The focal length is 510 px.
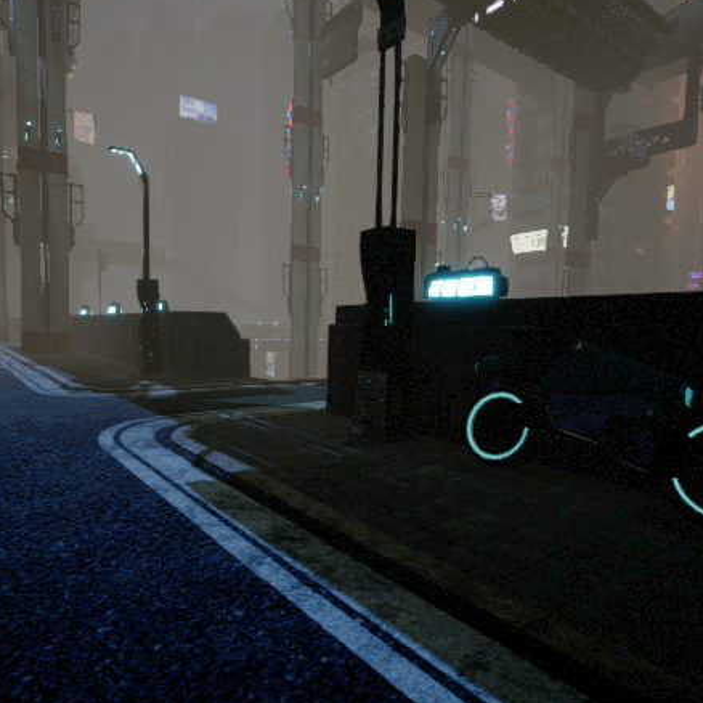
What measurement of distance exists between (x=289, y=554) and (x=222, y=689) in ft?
4.49

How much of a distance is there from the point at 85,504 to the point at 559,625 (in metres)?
3.78

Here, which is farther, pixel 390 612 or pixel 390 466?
pixel 390 466

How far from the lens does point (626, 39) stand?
28577 millimetres

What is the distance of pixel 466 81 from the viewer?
44207 mm

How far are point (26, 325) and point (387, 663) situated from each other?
2771 cm

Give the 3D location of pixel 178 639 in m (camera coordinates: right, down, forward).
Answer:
(-0.88, 1.47, 2.52)

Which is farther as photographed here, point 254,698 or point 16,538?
point 16,538

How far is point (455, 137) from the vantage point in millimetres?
43891

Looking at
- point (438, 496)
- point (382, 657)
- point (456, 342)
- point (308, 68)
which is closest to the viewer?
point (382, 657)

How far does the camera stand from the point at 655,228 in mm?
66752

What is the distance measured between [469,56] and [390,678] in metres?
50.4

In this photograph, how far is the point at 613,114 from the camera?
195ft

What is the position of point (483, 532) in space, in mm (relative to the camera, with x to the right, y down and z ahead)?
(1038, 1440, 4104)

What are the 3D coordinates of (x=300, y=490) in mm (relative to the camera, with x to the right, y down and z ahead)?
(-504, 1368, 4962)

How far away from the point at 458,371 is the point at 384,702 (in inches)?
210

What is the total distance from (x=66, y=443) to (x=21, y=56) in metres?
26.3

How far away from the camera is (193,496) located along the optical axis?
4656 millimetres

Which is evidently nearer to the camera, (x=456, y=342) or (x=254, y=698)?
(x=254, y=698)

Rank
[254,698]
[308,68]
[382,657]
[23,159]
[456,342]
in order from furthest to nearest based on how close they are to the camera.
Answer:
1. [308,68]
2. [23,159]
3. [456,342]
4. [382,657]
5. [254,698]

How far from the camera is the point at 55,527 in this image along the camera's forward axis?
383 centimetres

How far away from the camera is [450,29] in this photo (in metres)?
25.2

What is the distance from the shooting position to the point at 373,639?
2.61 metres
